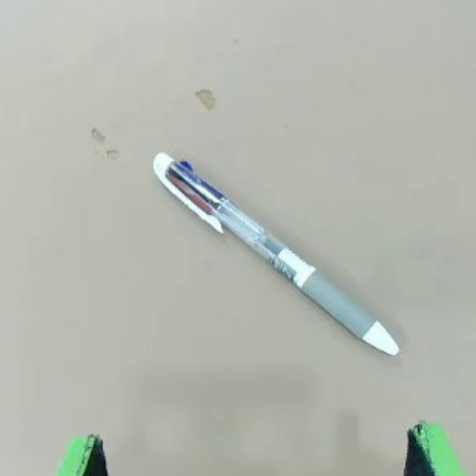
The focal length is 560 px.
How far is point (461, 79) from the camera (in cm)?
24.7
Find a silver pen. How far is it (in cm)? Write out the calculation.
Pixel: (174, 175)
Endpoints: (154, 158), (393, 354)
Span in pixels = √((393 − 154)² + (354 − 158)²) = 309 px
Physical span ≈ 14.2 cm
Distance = focal length × physical span / span in pixels = 560 × 14.2 / 309 = 25.7 cm
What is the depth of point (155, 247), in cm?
25.9
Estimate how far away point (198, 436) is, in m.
0.247
